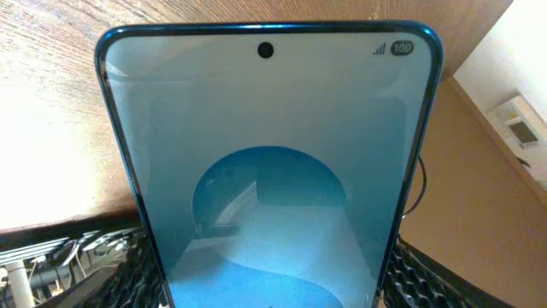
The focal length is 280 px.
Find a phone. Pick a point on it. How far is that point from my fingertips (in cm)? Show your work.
Where the fingertips would meet: at (271, 253), depth ≈ 9.5 cm
Phone: at (270, 112), depth ≈ 6.7 cm
Forward = object depth - fingertip depth = 6.7 - 9.5 = -2.8 cm
Right of the fingertips ≈ 0.0 cm
Down from the fingertips ≈ -4.4 cm
Straight-line distance = √(forward² + right² + down²) = √((-2.8)² + 0.0² + (-4.4)²) = 5.2 cm
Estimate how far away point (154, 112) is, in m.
0.067
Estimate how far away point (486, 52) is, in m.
0.612
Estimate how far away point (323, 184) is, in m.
0.076
